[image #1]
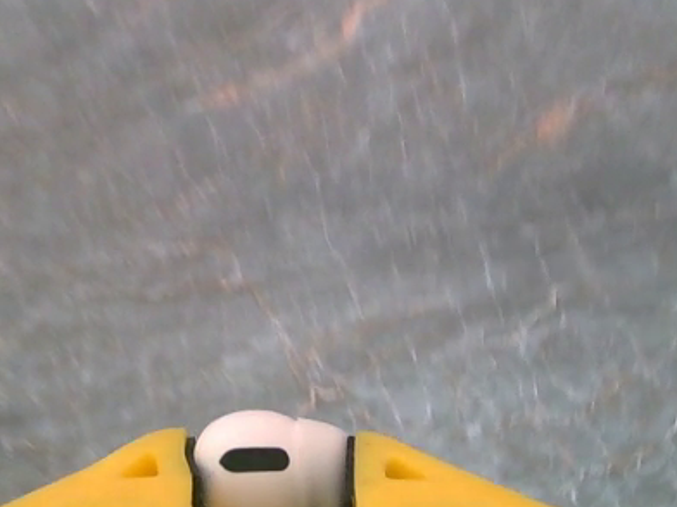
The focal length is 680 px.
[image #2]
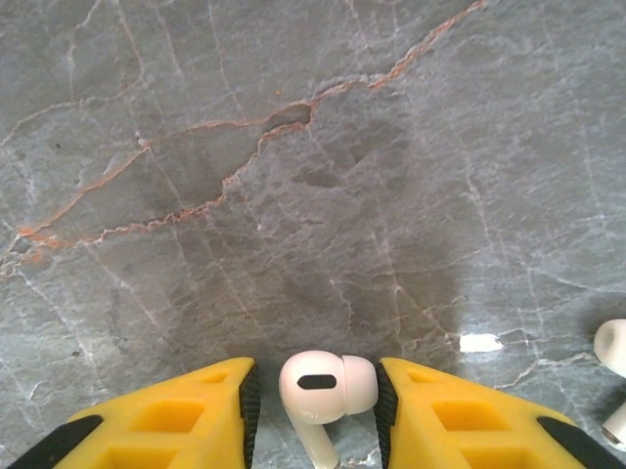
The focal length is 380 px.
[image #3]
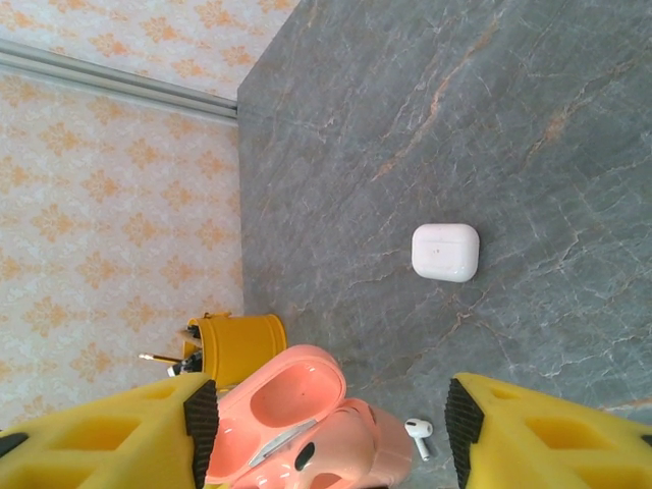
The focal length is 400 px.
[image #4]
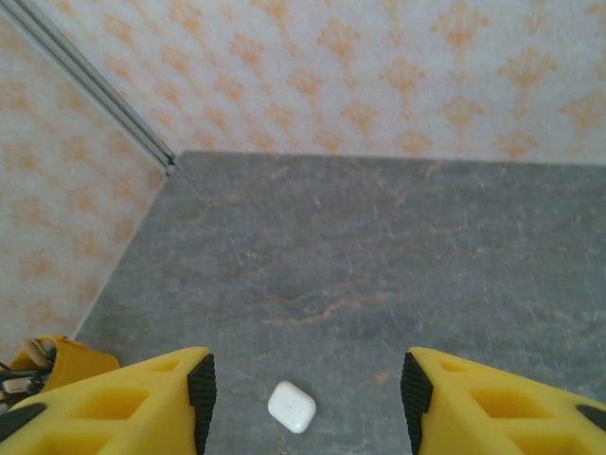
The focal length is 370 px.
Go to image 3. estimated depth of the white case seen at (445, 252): 12.0 inches
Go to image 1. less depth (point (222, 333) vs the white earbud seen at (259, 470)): The white earbud seen at (259, 470)
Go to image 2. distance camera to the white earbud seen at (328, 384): 3.3 inches
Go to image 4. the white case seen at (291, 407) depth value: 17.8 inches
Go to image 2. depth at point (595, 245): 3.3 inches
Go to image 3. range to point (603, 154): 9.2 inches
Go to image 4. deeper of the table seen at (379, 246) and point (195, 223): Point (195, 223)
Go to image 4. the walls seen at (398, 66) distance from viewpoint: 18.6 inches
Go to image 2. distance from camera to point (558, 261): 3.3 inches
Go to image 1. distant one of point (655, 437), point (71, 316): Point (71, 316)
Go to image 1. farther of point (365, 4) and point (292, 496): Point (365, 4)
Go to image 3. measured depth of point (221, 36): 24.9 inches
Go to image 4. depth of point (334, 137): 24.8 inches
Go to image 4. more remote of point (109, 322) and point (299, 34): Point (109, 322)
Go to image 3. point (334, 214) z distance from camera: 18.4 inches
